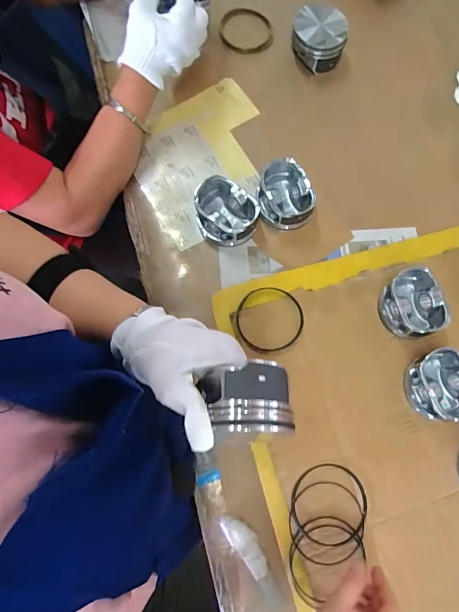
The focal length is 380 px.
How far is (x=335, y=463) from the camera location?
0.444 m

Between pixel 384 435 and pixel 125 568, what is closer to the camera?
pixel 125 568

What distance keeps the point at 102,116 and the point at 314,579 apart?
0.619m

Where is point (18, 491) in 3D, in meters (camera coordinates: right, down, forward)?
(-0.107, 0.096, 0.206)

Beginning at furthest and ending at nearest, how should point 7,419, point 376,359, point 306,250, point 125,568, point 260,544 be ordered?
point 306,250
point 376,359
point 260,544
point 125,568
point 7,419

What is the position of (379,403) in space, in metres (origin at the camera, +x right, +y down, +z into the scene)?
(0.194, 0.126, 0.469)

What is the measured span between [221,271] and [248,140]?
0.279 m

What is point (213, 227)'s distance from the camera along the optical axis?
0.525 metres

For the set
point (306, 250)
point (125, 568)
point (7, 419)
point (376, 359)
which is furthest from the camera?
point (306, 250)

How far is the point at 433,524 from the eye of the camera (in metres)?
0.420

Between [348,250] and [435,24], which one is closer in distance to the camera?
[348,250]

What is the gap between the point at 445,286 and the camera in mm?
507

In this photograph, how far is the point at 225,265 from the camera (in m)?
0.533

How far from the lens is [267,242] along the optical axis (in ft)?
1.794

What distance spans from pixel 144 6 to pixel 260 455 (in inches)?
21.88

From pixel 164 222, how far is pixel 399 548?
0.509 meters

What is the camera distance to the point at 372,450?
44.8 centimetres

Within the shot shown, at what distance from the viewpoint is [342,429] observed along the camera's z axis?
45.9 centimetres

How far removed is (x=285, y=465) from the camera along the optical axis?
450mm

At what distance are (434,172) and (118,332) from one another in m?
0.655

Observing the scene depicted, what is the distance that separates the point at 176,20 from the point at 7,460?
0.517 meters

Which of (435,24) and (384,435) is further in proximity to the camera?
(435,24)

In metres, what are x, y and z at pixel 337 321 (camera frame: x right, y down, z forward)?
(0.148, 0.022, 0.504)
